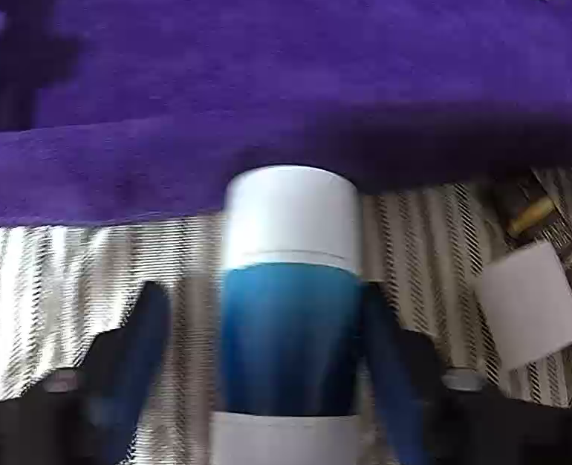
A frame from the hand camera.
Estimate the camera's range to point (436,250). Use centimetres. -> 14.4 cm
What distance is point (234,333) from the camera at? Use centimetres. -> 10.5 cm
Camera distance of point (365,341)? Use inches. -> 4.2 in
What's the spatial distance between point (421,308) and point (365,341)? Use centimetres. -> 3.8 cm
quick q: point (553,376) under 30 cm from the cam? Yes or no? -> yes
